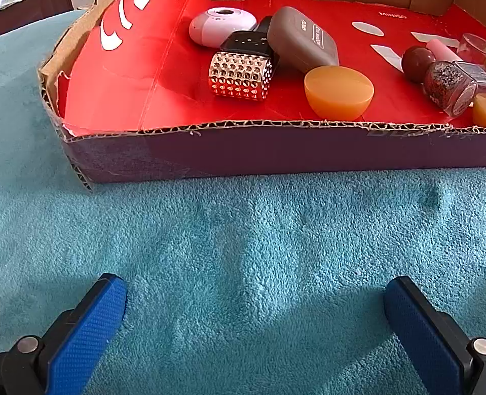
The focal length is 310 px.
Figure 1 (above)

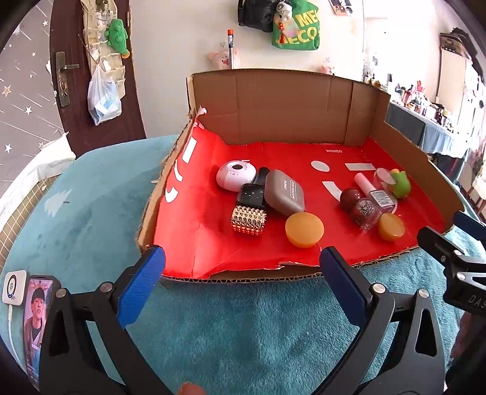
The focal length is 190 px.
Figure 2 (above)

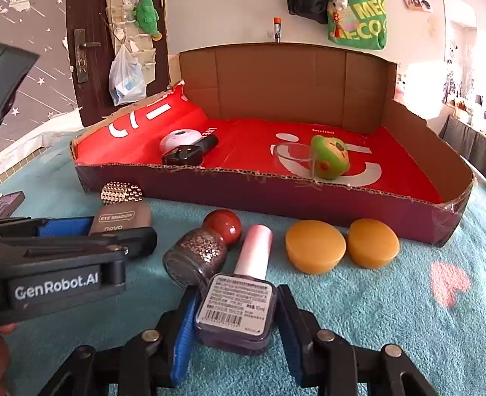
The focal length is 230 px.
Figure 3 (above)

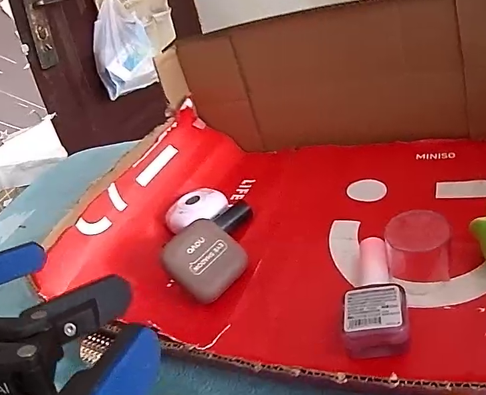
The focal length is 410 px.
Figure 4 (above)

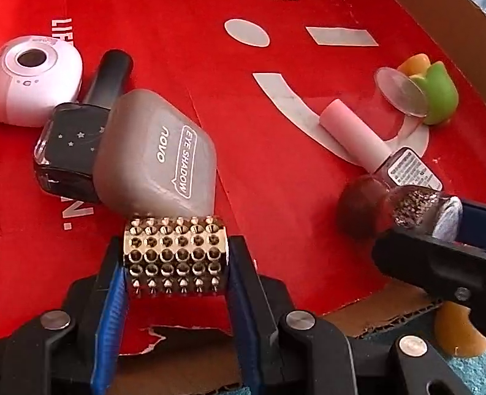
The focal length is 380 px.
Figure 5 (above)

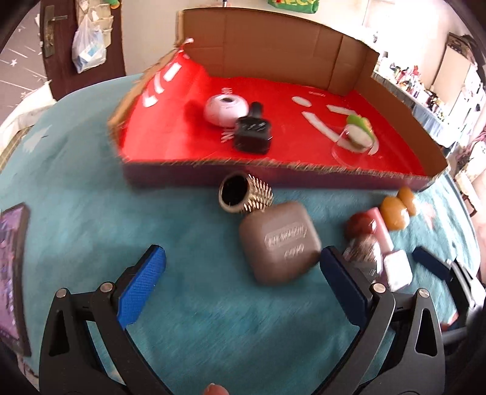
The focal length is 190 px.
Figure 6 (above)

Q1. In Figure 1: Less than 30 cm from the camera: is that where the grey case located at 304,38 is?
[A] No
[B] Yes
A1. [B]

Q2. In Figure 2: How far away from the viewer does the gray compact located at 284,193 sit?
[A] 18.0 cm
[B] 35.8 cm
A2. [A]

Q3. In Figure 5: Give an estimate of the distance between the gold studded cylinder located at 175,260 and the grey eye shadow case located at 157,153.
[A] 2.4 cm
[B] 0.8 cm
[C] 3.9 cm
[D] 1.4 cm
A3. [C]

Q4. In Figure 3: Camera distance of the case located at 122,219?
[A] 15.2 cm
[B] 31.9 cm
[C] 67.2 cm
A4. [A]

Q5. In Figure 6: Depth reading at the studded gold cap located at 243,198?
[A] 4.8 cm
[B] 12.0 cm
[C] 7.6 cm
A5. [B]

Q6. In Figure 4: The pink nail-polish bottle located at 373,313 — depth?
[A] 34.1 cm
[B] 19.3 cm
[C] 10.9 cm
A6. [B]

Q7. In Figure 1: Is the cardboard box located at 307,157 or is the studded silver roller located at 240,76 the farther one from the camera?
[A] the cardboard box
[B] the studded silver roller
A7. [B]

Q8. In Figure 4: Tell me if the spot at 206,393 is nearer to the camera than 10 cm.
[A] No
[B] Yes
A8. [A]

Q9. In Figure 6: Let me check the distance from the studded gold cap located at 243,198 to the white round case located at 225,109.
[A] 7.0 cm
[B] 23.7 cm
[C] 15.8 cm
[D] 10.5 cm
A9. [D]

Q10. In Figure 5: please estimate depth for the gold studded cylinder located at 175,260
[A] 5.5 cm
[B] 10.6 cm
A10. [B]

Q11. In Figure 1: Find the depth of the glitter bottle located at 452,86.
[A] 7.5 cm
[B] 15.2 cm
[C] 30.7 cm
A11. [B]

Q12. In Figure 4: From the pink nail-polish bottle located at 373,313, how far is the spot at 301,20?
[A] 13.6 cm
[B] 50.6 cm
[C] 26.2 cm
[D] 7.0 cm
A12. [C]

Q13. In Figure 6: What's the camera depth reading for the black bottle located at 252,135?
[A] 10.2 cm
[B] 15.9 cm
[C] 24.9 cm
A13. [B]

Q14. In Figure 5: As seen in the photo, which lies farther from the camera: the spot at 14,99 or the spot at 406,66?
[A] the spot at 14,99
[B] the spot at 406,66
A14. [B]

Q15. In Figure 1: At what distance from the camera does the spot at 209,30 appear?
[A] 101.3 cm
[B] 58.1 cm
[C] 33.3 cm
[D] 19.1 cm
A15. [D]

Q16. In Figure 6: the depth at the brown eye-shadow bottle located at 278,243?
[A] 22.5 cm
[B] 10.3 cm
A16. [B]

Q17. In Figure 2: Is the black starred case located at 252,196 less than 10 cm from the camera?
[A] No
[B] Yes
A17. [A]

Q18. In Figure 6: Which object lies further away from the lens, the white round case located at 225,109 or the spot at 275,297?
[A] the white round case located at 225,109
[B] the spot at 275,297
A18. [A]

